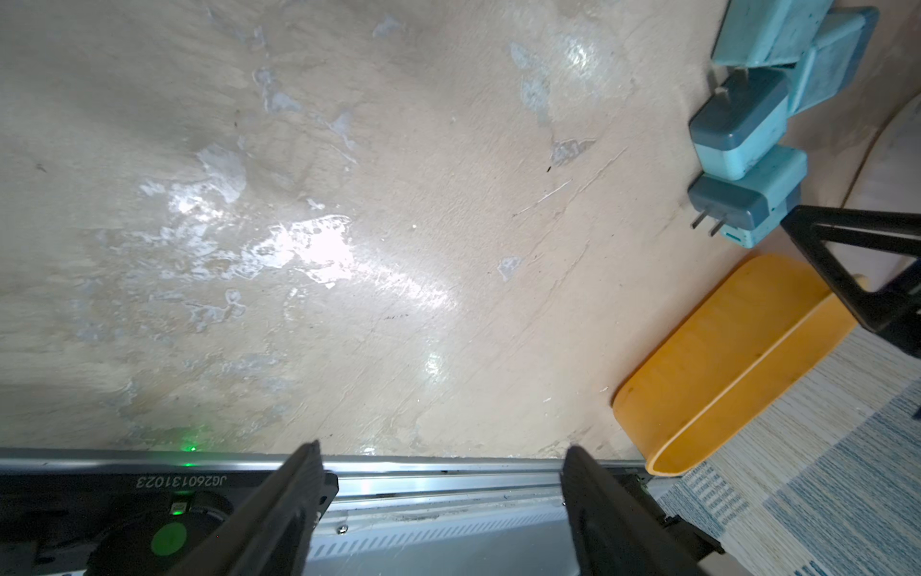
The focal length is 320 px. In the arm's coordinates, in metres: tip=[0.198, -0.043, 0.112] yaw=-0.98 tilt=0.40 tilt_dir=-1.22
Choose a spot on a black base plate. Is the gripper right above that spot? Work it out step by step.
Black base plate: pixel (75, 486)
Going straight down, the gripper lands at: (379, 282)
Gap right in the image: about -0.165 m
Gap up in the image: about -0.077 m
Image right, in the arm's axes = (cos(yaw), sin(yaw)) = (cos(-0.98), sin(-0.98)) = (0.557, -0.830)
Image up, in the arm's axes = (-sin(yaw), cos(yaw)) = (0.830, 0.557)
Move = gap right * image right + gap up * image up = -0.165 * (0.557, -0.830) + (-0.077) * (0.830, 0.557) = (-0.156, 0.094) m
Target = tip + move = (0.198, -0.043) + (-0.156, 0.094) = (0.042, 0.051) m
Distance to move = sqrt((-0.156)^2 + 0.094^2) = 0.182 m
Lined up (within 0.02 m)? 0.182 >= 0.02, so no
